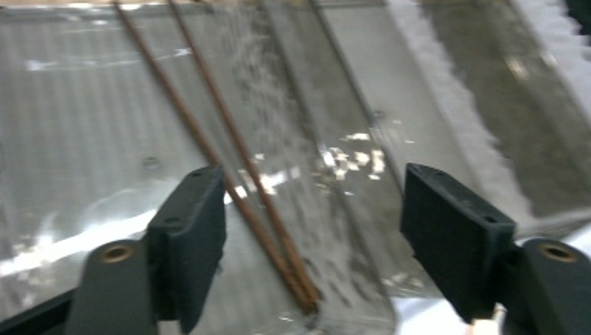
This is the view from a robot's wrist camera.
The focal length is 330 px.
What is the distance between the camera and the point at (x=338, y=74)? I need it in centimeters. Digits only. 19.7
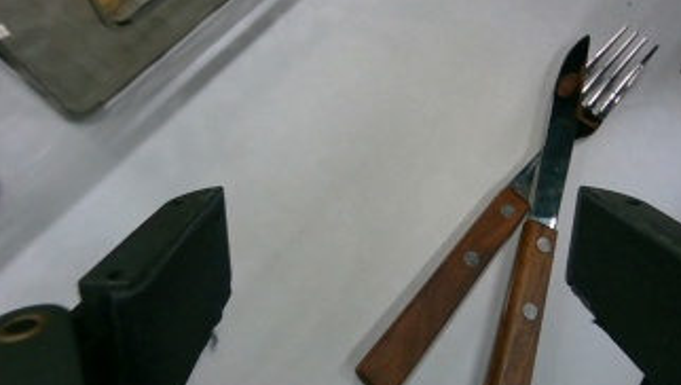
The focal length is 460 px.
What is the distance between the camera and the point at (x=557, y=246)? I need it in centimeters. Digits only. 19.4
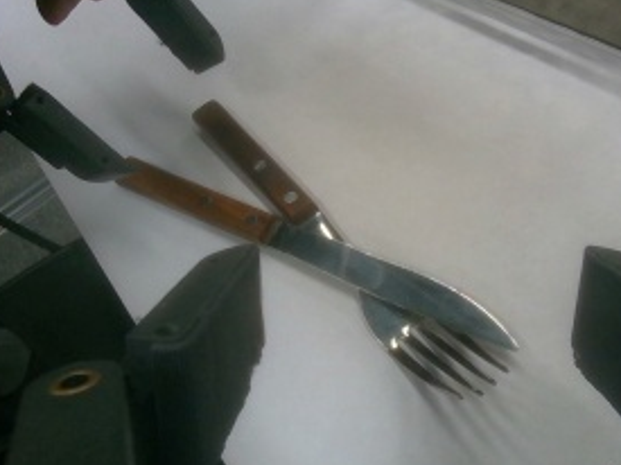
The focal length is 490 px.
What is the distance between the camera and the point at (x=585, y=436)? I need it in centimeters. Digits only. 14.0
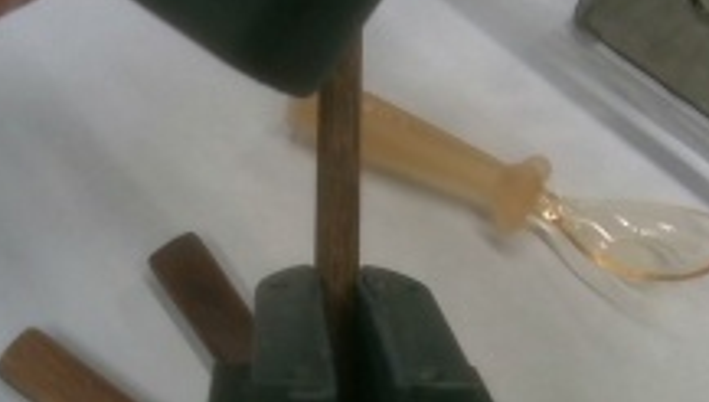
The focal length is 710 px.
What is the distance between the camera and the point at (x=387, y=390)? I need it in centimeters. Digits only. 7.2
